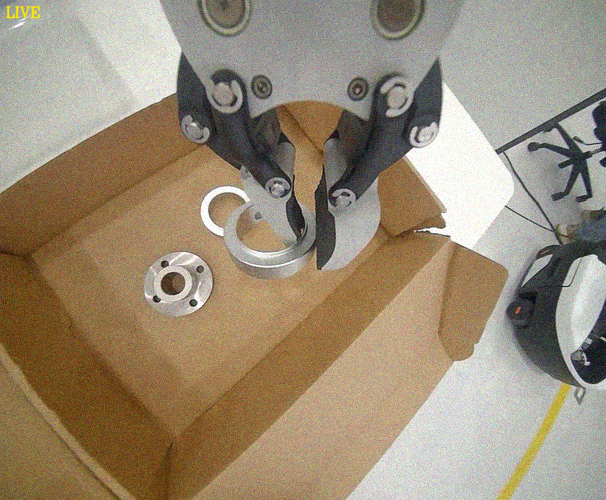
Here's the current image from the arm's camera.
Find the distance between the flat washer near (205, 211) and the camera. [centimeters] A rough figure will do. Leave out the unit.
21

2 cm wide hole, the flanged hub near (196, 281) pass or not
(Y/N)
N.

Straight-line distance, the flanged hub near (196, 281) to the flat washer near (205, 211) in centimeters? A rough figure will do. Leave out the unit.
6

